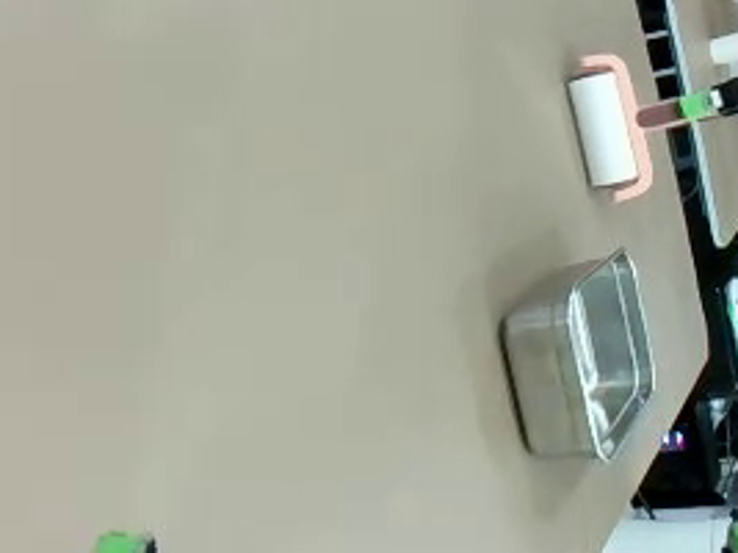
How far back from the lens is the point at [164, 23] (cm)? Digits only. 42.2
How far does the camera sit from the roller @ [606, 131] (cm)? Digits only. 89.4
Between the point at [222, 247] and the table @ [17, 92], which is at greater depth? point at [222, 247]
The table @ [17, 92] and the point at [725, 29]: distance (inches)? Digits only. 96.4
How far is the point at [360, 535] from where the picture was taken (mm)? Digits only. 493
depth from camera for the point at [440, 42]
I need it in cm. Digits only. 66.3
